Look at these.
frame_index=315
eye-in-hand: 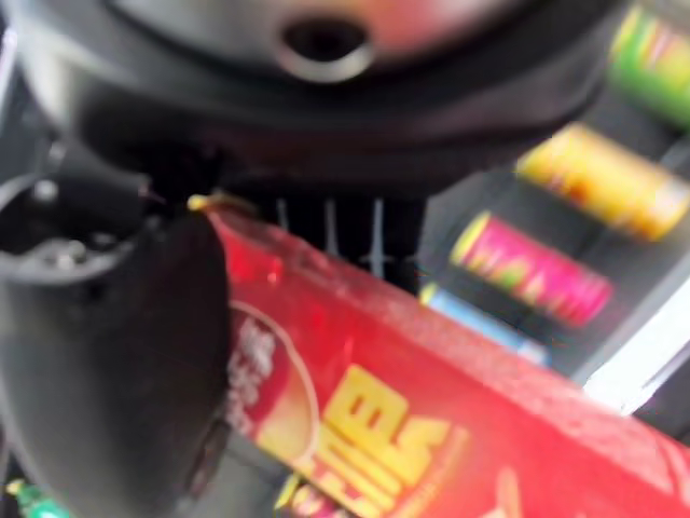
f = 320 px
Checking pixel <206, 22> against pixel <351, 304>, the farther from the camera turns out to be pixel <351, 304>.
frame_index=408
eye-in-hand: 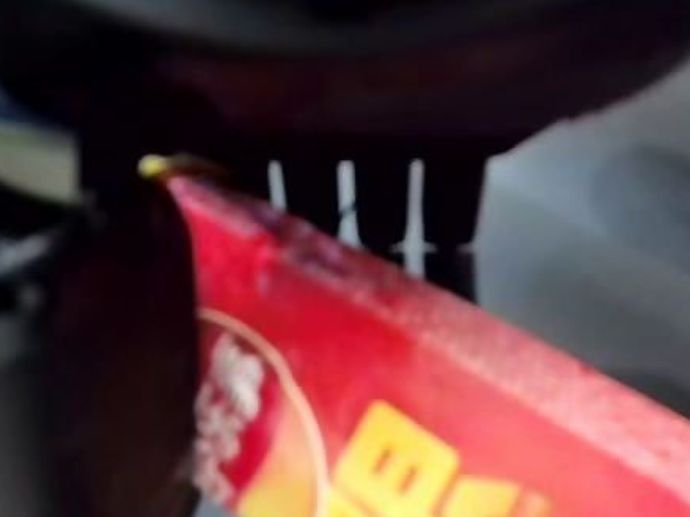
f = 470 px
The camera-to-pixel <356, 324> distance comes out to 3.1 in.
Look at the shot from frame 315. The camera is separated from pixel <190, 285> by 2.6 in.
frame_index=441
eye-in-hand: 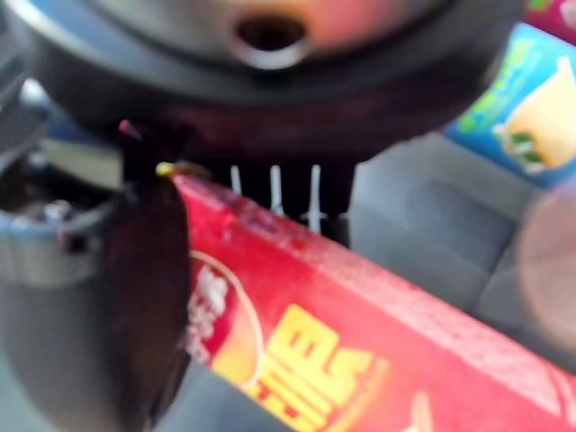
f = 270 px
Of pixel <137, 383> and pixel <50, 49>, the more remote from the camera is pixel <137, 383>.
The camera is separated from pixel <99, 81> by 1.8 in.
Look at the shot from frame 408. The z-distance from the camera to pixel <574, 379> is 3.0 in.
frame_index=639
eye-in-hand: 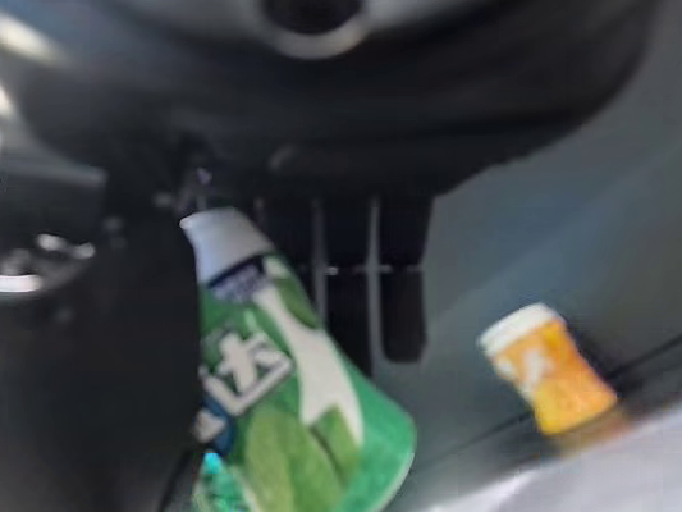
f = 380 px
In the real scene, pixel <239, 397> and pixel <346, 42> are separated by 2.5 in, point to point.
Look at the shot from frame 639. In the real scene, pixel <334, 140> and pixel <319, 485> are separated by 2.5 in, point to point.
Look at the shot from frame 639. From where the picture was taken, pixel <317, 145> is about 2.3 in away.
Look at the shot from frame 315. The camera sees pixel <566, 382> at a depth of 3.2 in.
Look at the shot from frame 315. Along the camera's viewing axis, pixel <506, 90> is 1.9 in out.
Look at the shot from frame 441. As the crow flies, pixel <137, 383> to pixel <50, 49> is 2.8 in.
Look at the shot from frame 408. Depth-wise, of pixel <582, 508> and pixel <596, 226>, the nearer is pixel <582, 508>.
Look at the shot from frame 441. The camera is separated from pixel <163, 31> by 1.7 in.
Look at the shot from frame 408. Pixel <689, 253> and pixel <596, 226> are 1.8 in apart.
